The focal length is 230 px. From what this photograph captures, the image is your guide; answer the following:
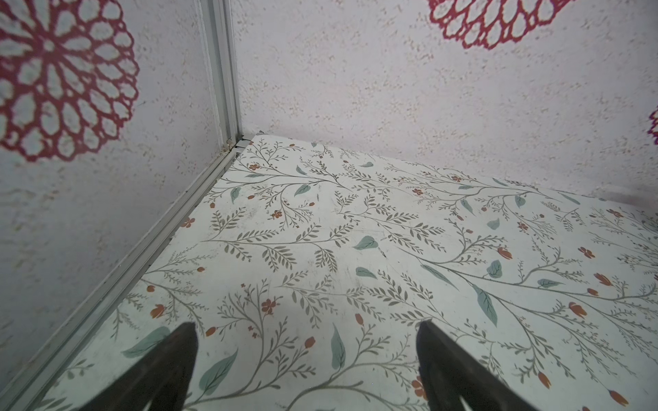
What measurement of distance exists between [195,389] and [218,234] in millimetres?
139

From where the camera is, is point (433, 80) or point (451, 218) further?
point (433, 80)

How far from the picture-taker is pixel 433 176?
380 mm

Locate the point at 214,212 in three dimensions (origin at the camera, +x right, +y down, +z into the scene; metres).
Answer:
(-0.124, 0.010, 0.291)

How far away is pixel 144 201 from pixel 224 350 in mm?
218

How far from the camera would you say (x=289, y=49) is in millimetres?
382

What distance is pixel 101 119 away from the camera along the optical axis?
0.238 m

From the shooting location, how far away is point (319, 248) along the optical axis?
0.261 metres

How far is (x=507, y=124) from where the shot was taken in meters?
0.385

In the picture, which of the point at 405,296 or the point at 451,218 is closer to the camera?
the point at 405,296

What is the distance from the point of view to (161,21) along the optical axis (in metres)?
0.291

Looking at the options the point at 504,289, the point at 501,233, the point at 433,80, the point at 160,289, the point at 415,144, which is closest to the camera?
the point at 160,289

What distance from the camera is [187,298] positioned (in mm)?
212

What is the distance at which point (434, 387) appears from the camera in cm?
8.3

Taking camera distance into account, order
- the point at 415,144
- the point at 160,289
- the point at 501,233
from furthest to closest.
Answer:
1. the point at 415,144
2. the point at 501,233
3. the point at 160,289

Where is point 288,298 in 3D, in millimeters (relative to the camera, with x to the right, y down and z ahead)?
(-23, 84, 218)

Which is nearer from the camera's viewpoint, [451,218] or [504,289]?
[504,289]

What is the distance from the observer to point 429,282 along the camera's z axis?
0.240 m

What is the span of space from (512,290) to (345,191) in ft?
0.703

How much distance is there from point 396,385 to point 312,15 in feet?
1.448

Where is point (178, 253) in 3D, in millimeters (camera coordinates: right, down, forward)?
(-143, 49, 245)

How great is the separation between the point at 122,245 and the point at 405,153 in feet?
1.514

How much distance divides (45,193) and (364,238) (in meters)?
0.313
